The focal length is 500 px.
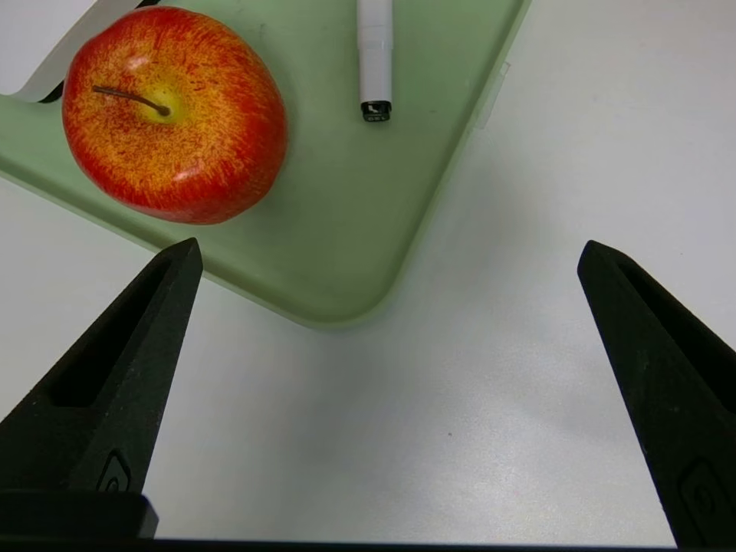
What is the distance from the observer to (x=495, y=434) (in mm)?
219

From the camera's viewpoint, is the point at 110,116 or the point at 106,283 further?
the point at 106,283

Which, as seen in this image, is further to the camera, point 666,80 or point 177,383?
point 177,383

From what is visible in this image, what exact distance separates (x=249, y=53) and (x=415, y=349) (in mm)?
137

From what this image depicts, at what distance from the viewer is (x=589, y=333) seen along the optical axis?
215mm

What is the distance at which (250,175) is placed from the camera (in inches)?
7.00

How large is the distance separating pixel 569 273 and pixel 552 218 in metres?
0.03

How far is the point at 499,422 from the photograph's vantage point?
219 mm

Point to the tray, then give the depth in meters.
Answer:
(341, 293), 0.226 meters

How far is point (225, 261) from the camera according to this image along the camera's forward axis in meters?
0.23

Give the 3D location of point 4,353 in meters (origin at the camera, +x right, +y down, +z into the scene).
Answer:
(-0.189, 0.041, 0.248)

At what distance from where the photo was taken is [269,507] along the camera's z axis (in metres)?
0.23

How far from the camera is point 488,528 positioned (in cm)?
21.9

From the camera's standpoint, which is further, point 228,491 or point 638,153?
point 228,491

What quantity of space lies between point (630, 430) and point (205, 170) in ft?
0.65

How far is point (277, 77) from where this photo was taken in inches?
9.00

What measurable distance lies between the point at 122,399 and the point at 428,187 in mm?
170

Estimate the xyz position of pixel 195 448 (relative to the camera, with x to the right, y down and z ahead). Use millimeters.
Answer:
(-83, 83, 235)
